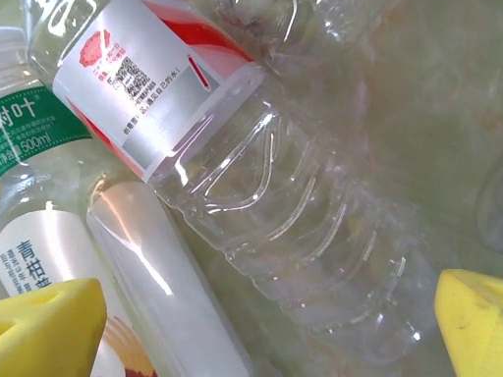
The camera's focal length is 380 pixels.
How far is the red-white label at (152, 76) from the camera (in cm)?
13.3
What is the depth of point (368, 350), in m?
0.191
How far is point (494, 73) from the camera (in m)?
0.166
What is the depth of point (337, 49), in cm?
17.4
